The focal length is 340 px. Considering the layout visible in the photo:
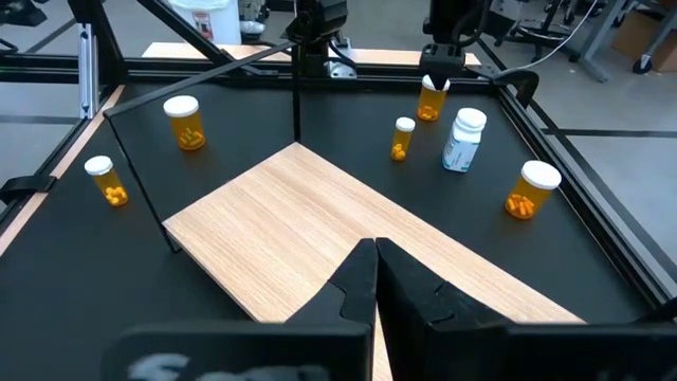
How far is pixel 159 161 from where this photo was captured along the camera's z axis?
1.611 ft

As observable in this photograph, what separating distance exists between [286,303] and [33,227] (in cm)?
33.6

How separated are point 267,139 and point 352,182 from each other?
193mm

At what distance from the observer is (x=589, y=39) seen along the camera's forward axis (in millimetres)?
2799

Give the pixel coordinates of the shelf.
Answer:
[349, 238]

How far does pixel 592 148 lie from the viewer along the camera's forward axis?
2071 mm

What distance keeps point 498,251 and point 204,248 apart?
337mm

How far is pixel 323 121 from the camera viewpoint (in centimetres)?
58.4

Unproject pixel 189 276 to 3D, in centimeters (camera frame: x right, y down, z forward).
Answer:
(-16.4, 9.1, 36.8)

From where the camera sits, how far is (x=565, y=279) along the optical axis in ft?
1.283

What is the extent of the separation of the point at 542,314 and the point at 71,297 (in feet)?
1.508

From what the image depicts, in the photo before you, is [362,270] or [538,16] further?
[538,16]

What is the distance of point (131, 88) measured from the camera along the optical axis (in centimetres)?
62.3

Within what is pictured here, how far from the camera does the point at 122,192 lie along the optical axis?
0.430 metres

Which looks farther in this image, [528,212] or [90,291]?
[528,212]

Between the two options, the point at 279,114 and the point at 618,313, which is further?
the point at 279,114

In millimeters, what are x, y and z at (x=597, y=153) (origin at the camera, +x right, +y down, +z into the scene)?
(1536, -229, 2031)

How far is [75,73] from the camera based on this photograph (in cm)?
61.9
